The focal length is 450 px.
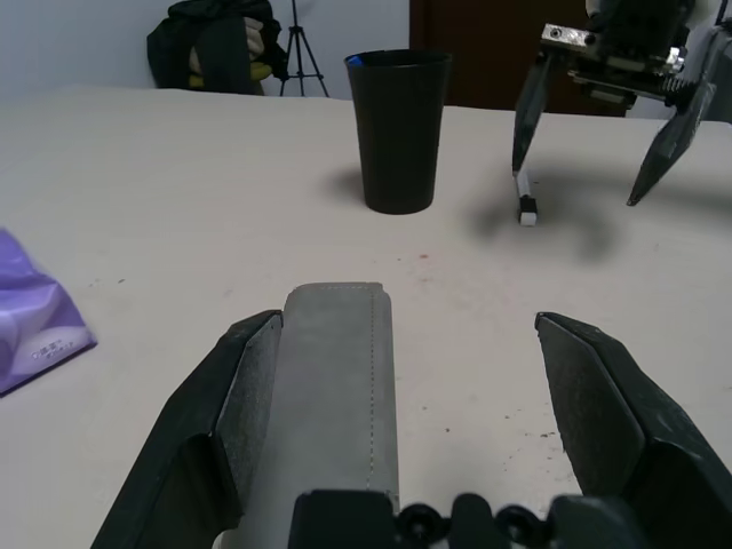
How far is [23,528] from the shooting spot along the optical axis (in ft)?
0.556

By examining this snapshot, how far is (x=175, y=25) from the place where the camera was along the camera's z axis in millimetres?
1443

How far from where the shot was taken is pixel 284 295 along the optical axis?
0.285m

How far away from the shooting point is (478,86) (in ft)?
6.769

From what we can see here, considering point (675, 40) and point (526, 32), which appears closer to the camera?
point (675, 40)

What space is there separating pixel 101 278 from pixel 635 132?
0.564 meters

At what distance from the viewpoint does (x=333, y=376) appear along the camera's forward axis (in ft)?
0.626

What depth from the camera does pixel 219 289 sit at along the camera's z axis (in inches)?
11.59

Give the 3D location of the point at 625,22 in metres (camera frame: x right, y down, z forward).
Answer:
(0.150, -0.150, 0.258)

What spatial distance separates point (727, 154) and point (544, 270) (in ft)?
1.014

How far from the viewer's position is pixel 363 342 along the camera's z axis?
0.682 ft

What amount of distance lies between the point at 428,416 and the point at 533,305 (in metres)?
0.105

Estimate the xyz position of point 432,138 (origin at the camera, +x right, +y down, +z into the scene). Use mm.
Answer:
(51, -108, 345)

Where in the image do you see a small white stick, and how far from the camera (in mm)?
[526, 208], 344 mm

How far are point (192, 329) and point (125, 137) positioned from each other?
1.515ft

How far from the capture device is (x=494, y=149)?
49.0 centimetres

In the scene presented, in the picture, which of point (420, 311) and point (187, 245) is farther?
point (187, 245)

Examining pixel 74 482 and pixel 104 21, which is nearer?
pixel 74 482
